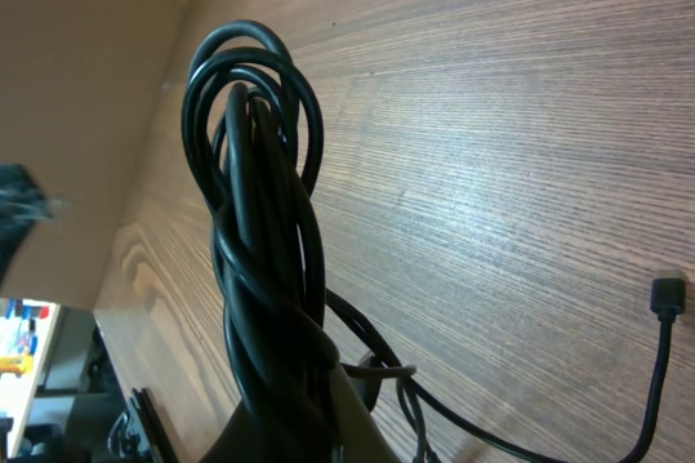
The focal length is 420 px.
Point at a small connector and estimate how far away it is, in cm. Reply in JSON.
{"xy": [668, 286], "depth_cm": 17.5}
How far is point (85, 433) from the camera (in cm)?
218.9
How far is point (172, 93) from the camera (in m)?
0.801
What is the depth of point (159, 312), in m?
0.613
